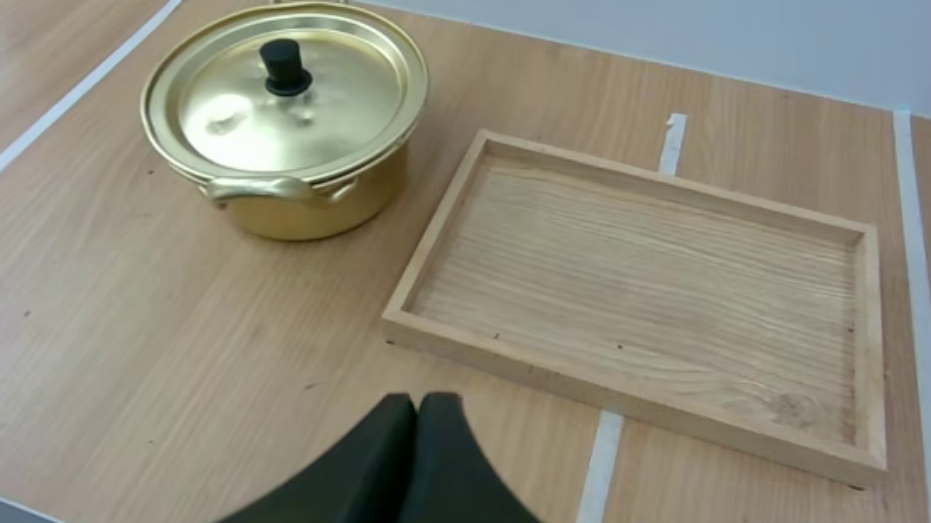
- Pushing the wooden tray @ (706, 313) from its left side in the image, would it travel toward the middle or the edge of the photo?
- the edge
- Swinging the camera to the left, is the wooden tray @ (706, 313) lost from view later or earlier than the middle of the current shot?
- earlier
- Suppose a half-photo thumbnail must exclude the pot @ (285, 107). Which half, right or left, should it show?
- right
